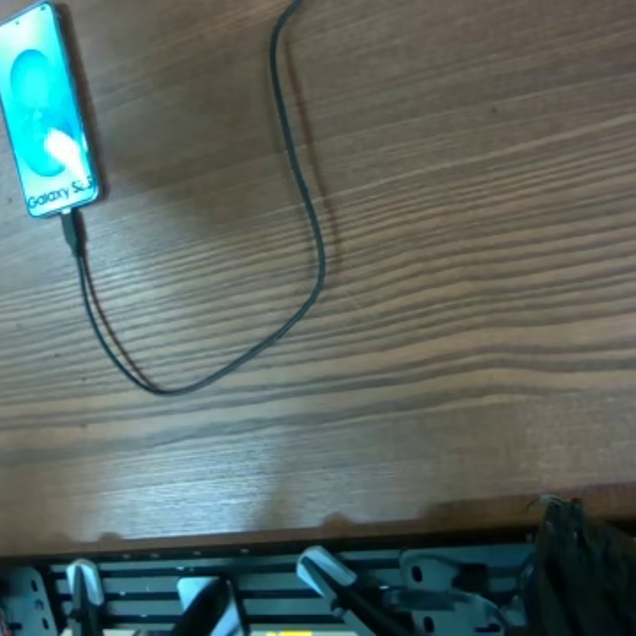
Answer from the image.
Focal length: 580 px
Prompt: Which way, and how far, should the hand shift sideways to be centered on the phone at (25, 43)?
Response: 17.7cm left

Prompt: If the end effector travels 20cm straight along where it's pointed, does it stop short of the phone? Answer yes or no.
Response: yes

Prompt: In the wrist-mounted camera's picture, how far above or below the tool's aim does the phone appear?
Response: 8.0cm up

